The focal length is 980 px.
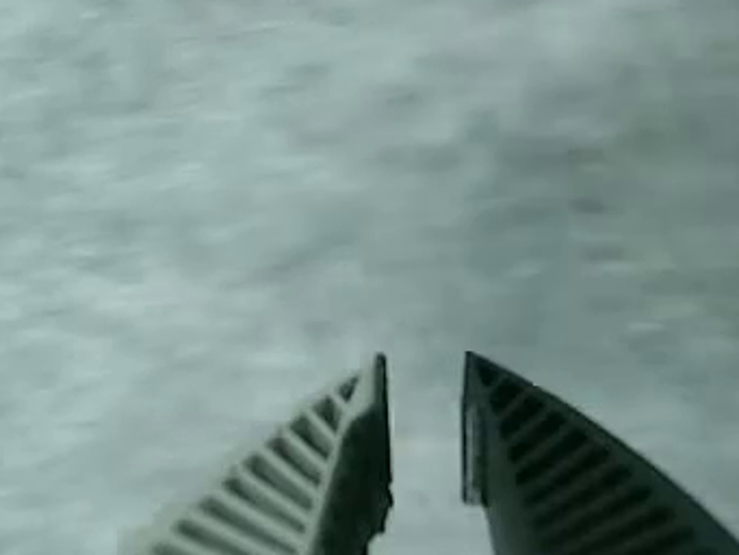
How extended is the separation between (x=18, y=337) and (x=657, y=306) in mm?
95

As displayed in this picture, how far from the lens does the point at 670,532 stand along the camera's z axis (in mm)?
90

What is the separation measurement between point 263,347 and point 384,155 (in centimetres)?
3.4

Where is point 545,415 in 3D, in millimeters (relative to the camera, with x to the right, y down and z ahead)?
(19, 15, 107)

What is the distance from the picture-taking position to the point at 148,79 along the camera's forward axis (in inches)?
5.82

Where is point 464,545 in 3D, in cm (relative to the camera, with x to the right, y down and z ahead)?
(1.5, 4.1, 15.1)

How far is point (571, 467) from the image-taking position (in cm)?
9.9

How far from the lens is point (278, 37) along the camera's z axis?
145mm

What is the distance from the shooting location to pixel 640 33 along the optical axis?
5.54 inches

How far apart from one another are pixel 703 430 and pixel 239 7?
0.309ft

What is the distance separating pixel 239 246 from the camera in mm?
149

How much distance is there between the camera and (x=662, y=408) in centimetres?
14.6

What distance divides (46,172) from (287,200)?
0.115 feet

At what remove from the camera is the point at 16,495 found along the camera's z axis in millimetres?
157

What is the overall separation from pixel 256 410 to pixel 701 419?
0.067 meters

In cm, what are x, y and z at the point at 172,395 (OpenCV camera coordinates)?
(-2.9, 1.7, 15.3)

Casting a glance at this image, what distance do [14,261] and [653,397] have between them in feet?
0.320

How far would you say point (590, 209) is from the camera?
0.144 metres
